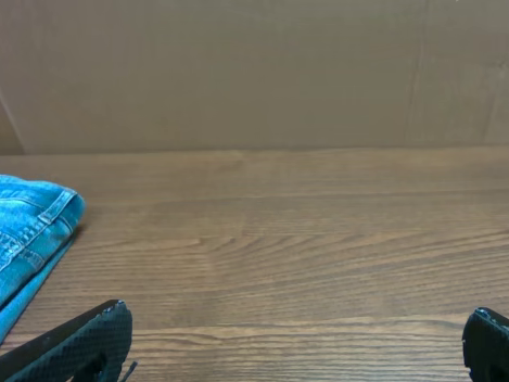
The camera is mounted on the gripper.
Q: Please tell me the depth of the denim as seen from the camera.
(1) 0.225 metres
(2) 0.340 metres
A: 2
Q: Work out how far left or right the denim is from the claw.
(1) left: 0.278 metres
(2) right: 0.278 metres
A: 1
